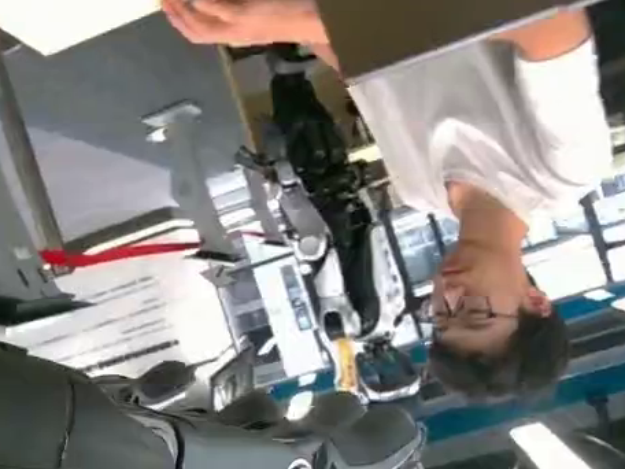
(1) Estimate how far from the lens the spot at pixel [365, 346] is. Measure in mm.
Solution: 2332 mm
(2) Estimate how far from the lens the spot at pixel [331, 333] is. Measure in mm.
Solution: 2135 mm
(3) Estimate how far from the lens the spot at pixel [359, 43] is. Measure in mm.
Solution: 387 mm
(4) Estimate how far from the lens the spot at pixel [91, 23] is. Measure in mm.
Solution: 665 mm
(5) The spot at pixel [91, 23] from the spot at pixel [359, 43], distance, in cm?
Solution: 41.4 cm
